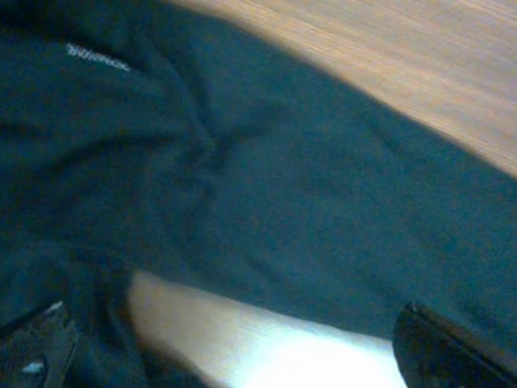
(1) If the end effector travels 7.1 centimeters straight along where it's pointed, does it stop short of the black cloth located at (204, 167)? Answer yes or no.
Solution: yes
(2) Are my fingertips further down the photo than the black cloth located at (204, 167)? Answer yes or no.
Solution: Yes.
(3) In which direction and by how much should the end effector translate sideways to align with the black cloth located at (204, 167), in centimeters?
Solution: Best guess: 2.2 centimeters left.
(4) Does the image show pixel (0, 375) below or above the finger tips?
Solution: In the image, pixel (0, 375) is below the finger tips.
